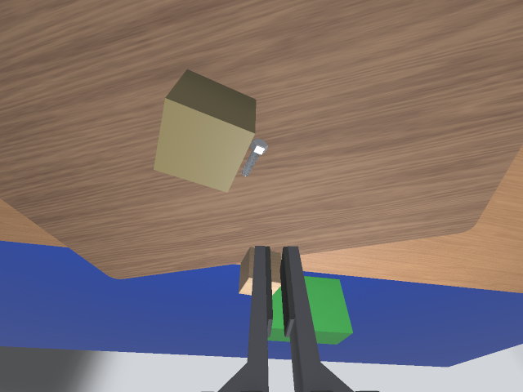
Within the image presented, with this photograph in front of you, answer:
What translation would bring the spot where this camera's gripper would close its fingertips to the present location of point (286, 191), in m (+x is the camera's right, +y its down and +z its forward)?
(0.019, -0.038, 0.129)

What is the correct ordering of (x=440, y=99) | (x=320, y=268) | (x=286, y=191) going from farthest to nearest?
(x=320, y=268)
(x=286, y=191)
(x=440, y=99)

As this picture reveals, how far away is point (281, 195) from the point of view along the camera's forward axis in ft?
0.839

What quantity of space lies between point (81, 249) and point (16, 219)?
0.078 m

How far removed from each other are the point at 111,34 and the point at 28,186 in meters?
0.196

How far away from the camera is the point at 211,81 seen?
17.3 cm

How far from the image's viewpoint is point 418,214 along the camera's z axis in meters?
0.278

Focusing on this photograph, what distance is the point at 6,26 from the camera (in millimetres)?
153

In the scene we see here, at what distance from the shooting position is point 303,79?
17.6cm

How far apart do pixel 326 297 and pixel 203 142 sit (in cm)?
206.1

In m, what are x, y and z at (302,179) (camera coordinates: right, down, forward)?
(0.041, -0.017, 0.241)

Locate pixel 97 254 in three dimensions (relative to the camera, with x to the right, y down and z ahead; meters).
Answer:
(-0.231, 0.082, 0.333)

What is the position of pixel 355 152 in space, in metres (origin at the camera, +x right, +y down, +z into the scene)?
(0.087, -0.040, 0.219)

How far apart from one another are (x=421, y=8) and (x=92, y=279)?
8.593 ft

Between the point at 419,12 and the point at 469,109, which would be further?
the point at 469,109

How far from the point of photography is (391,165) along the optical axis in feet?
0.753

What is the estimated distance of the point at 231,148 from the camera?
0.153m

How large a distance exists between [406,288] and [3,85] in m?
2.732

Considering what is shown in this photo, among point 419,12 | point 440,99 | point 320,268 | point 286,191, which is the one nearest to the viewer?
point 419,12

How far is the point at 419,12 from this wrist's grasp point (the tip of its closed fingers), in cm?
17.6

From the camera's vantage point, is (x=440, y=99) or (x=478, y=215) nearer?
(x=440, y=99)

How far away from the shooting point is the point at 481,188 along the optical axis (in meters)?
0.250

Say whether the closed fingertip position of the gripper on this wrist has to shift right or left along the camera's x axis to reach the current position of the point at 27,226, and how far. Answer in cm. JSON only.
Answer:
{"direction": "left", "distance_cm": 29.9}

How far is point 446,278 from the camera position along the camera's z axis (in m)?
0.390

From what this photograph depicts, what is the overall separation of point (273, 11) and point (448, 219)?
29.5 cm

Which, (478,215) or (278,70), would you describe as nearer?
(278,70)

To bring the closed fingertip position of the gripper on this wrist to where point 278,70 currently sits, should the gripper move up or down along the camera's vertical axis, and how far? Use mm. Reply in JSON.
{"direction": "up", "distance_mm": 123}
